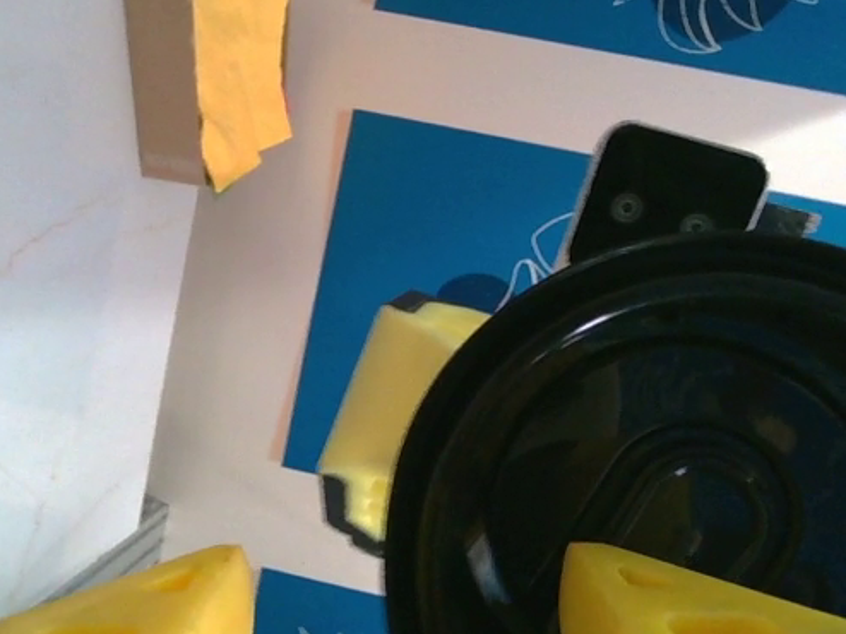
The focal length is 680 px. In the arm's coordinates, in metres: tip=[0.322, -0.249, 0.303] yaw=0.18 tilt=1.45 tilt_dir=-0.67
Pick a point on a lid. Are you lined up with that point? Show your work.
Lid: at (668, 484)
Where the gripper would land if it went straight down: (406, 578)
Gap right in the image ≈ 0.019 m
Gap up in the image ≈ -0.005 m (measured parallel to the ground, though from here the point appears above the landing spot)
Image right, in the arm's axes = (cos(yaw), sin(yaw)) = (cos(0.18), sin(0.18)) = (0.984, 0.179)
Image up, in the arm's axes = (-sin(yaw), cos(yaw)) = (-0.179, 0.984)
Move = gap right × image right + gap up × image up = 0.019 × (0.984, 0.179) + (-0.005) × (-0.179, 0.984) = (0.020, -0.002) m
Goal = tip + move = (0.322, -0.249) + (0.020, -0.002) = (0.342, -0.251) m
Length of the move = √(0.020² + (-0.002)²) = 0.02010 m
Lined up (within 0.02 m)? 0.02010 ≥ 0.02, so no
